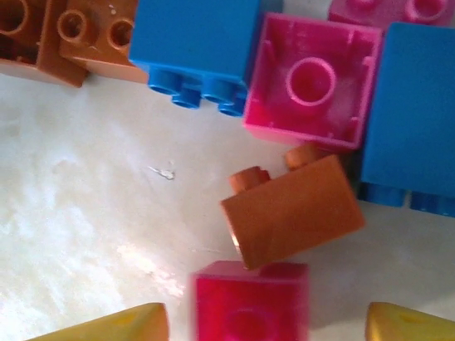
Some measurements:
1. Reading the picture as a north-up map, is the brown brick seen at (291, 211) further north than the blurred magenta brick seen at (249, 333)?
yes
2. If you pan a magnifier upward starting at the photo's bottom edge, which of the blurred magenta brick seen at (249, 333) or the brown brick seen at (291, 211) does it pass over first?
the blurred magenta brick
